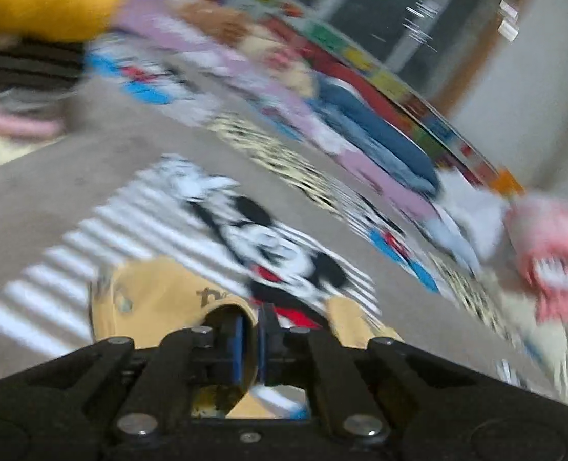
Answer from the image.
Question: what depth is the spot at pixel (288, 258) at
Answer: ~40.0 cm

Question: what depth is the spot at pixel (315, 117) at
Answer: ~121.3 cm

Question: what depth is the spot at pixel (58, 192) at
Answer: ~24.3 cm

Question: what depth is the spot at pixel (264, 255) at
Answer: ~37.0 cm

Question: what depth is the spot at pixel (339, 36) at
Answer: ~151.0 cm

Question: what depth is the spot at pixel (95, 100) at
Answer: ~42.3 cm

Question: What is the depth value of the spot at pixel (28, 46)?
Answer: ~21.5 cm

